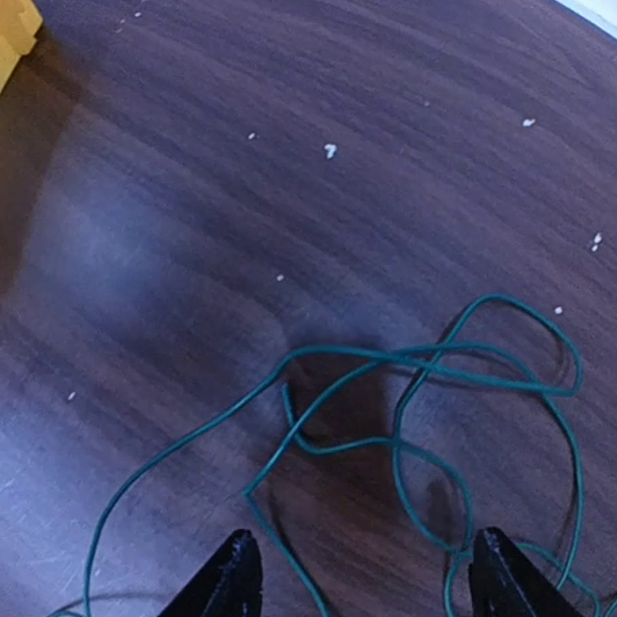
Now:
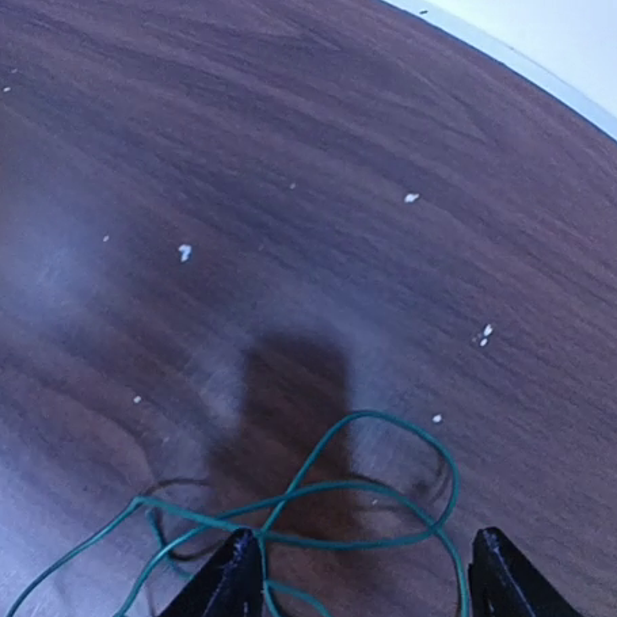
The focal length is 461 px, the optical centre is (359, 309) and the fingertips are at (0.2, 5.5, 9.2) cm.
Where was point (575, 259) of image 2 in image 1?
out of view
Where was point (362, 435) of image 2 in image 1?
[494, 319]
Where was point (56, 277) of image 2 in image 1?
[200, 169]
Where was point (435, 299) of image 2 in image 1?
[554, 206]
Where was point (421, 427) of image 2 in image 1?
[545, 317]
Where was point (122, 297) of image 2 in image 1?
[269, 188]
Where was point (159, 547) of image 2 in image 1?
[290, 424]
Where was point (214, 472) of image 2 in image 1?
[354, 345]
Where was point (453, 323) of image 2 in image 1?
[569, 229]
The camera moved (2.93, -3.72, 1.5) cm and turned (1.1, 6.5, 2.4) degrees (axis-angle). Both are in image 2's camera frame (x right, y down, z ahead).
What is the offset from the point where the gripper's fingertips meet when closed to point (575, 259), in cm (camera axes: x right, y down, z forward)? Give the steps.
Match in image 1: out of view, so can't triangulate
Depth: about 18.0 cm
Right of the camera: about 9.2 cm
Down from the camera: about -2.1 cm
From the fingertips = (right, down, depth) - fingertips = (9.2, -2.1, 18.0) - (0.2, 5.5, 9.2) = (9.0, -7.6, 8.8) cm
Between the fingers? no
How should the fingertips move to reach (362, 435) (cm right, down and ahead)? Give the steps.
Match in image 1: (494, 319)
Lens distortion: small
Without the rotation = (494, 319) rotated by (-1.1, -6.5, -2.4) degrees = (439, 323)
Disparity in y = 323 - 435 = -112 px
Pixels from centre = 323 - 309 = 14 px
Depth = (focal length * move down - pixels from centre * move ahead) / disparity = (461 * (-3.72) - 14 * 1.5) / (-112) = (-1714.92 - 21) / (-112) = -1735.92 / (-112) = 15.5 cm
Right of the camera = (x - centre x) * depth / focal length = (362 - 359) * 15.5 / 461 = 0.1 cm
Down from the camera = (y - centre y) * depth / focal length = (435 - 309) * 15.5 / 461 = 4.2 cm
From the fingertips = (right, down, depth) - fingertips = (0.1, 4.2, 15.5) - (0.2, 5.5, 9.2) = (-0.1, -1.3, 6.3) cm
Between the fingers? no
